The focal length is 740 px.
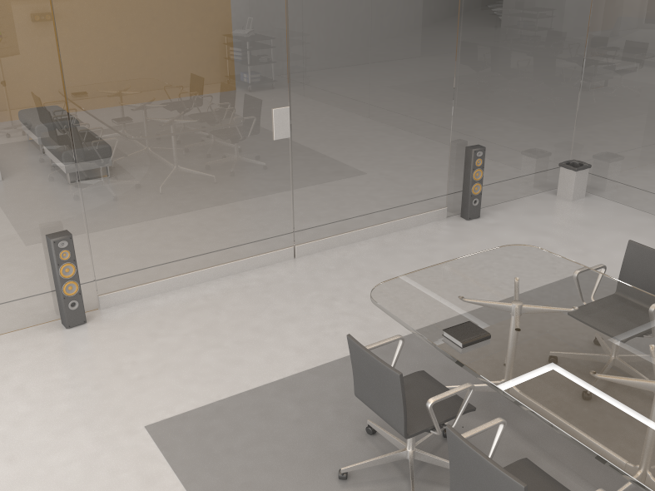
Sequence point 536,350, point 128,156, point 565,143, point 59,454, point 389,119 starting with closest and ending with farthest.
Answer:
1. point 536,350
2. point 59,454
3. point 128,156
4. point 389,119
5. point 565,143

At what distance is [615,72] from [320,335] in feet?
13.9

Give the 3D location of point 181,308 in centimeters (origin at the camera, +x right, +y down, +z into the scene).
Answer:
(-111, 48, 557)

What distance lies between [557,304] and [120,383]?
2700 mm

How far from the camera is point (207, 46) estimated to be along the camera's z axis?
5.34 meters

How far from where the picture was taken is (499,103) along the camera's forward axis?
7.12 metres

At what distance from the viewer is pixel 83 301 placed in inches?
216

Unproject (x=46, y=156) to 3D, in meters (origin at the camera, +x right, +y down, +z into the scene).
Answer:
(-1.91, -0.61, 4.98)

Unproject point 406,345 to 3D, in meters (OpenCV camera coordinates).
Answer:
(0.54, 0.69, 5.04)

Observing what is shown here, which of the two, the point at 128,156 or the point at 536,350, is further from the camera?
the point at 128,156

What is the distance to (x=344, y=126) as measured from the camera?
20.4 ft

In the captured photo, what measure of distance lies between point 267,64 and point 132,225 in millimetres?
1587

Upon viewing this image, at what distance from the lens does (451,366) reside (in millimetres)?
4800

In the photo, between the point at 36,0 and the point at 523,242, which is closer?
the point at 36,0

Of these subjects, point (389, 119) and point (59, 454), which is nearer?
point (59, 454)

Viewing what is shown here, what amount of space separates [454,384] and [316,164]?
239 cm

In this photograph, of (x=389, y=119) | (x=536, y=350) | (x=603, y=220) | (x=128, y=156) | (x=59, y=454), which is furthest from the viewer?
(x=603, y=220)

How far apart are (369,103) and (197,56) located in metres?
1.61

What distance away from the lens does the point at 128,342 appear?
5111mm

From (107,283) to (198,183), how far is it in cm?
102

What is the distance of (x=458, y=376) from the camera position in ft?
15.4

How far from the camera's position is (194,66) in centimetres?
533

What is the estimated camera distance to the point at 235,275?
240 inches
